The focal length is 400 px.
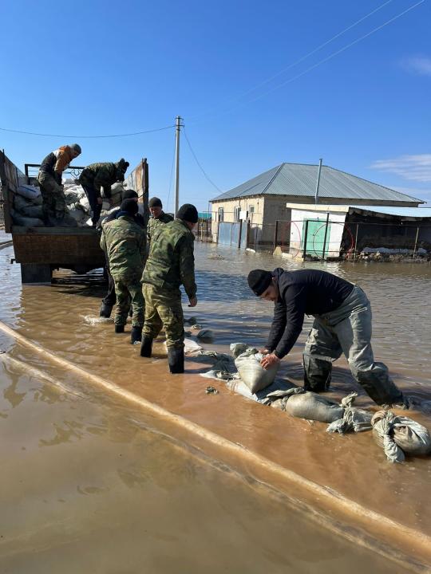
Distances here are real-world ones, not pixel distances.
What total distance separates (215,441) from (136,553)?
900 millimetres

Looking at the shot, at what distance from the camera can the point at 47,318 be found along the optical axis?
552 cm

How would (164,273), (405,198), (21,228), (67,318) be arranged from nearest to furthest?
(164,273) < (67,318) < (21,228) < (405,198)

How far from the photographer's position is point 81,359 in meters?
3.90

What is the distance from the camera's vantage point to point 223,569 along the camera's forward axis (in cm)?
156

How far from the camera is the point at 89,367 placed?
3.72 meters

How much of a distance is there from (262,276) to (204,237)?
99.5ft

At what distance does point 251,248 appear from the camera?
74.0 ft

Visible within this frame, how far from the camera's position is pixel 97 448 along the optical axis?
2330mm

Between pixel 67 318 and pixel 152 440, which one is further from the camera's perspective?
pixel 67 318

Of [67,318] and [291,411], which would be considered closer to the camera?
[291,411]

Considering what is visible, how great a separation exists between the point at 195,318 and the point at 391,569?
179 inches

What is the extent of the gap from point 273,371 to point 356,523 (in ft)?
4.74

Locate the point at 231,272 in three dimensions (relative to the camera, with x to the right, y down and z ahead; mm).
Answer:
(469, -445, 12062)

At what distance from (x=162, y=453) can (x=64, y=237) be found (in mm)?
5345

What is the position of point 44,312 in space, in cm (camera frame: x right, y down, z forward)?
(-249, 38, 582)

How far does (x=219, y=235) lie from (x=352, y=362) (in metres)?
23.8

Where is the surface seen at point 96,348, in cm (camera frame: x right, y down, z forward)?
(-127, 66, 427)

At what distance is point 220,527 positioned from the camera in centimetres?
177

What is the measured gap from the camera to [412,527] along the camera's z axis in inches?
70.4

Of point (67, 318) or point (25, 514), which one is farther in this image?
point (67, 318)

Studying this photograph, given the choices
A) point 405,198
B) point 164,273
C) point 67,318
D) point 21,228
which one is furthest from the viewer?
point 405,198

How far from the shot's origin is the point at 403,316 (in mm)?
6598
